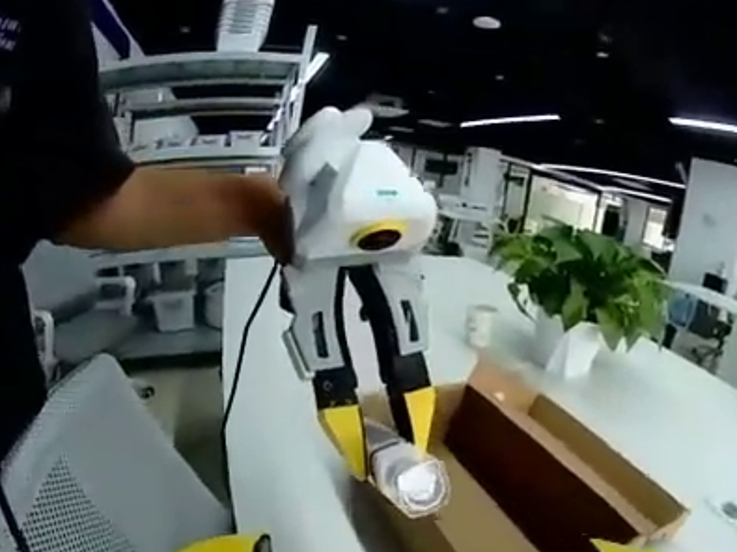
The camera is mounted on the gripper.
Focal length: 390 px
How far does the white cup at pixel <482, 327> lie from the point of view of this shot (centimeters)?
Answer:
About 81.6 cm.
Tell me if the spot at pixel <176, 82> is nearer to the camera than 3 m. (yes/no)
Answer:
Yes.
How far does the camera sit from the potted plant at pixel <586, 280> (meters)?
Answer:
About 0.634 m.
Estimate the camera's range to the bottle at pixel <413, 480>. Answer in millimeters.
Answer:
About 171 mm.
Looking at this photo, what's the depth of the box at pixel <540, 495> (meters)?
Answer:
About 0.323 m.
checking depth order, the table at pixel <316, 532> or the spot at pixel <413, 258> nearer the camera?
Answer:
The spot at pixel <413, 258>.
